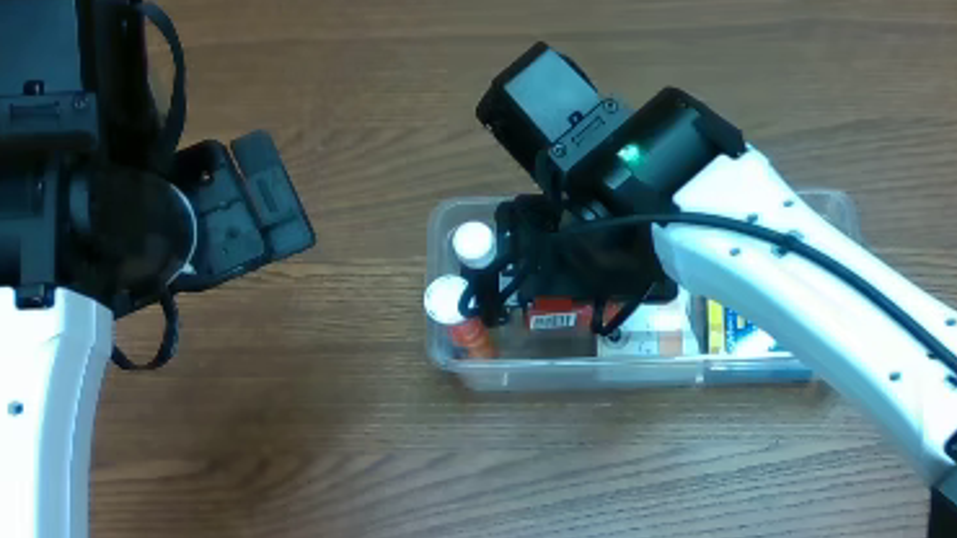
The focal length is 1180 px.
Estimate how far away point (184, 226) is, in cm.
56.0
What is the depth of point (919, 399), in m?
0.476
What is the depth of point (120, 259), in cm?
46.2
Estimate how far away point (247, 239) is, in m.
0.598
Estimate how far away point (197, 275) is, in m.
0.596
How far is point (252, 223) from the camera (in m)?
0.599
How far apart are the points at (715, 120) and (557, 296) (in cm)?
20.1
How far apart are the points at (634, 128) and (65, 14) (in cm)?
25.5
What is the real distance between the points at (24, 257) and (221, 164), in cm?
19.7
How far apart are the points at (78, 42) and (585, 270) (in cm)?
31.3
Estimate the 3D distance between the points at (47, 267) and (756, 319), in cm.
30.0
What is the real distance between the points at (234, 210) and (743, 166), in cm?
25.8
